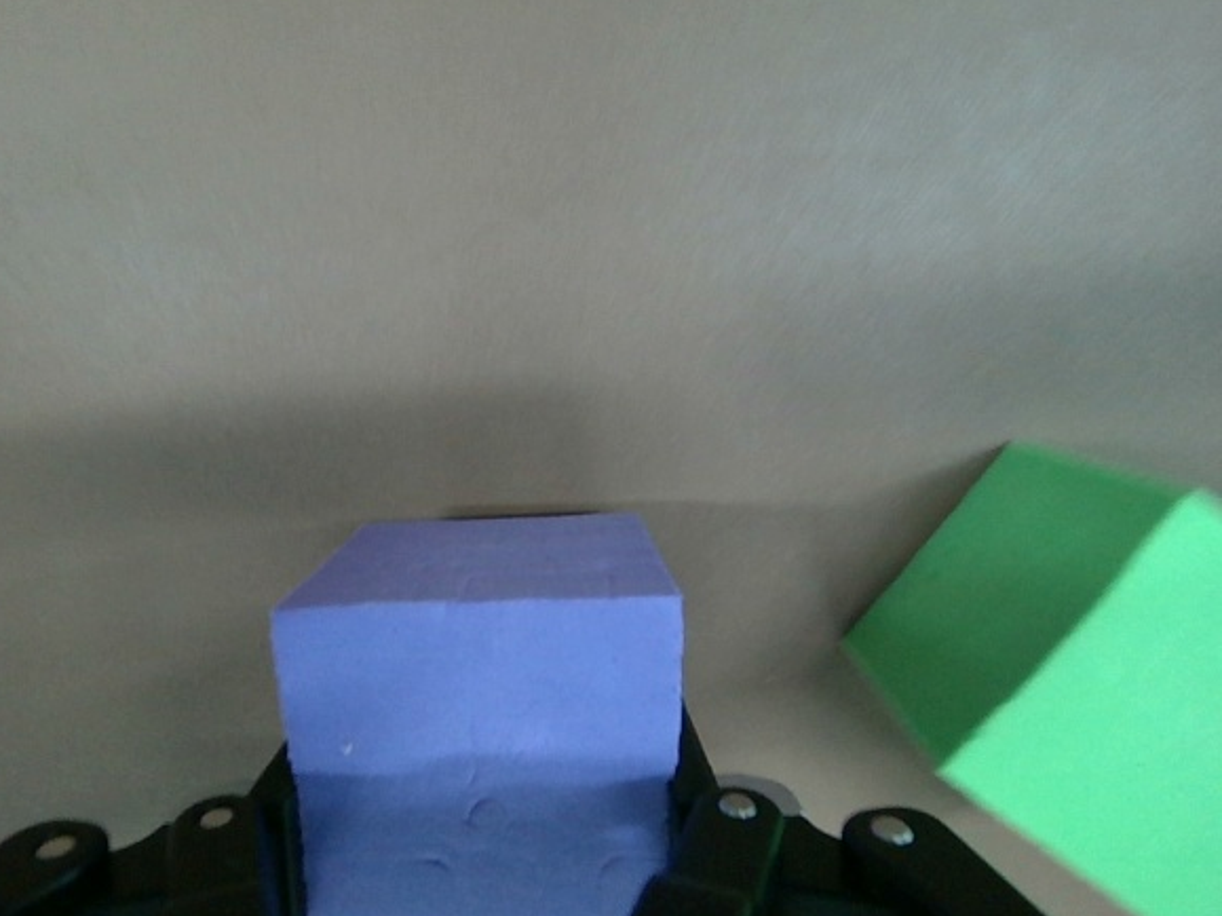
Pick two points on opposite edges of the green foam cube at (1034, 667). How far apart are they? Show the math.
Actual span ≈ 7.7 cm
Edge pixels: (1034, 450), (1034, 841)
Apparent span = 841 − 450 = 391 px
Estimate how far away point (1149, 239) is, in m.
0.180
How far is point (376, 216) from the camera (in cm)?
19.2
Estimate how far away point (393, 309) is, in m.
0.194
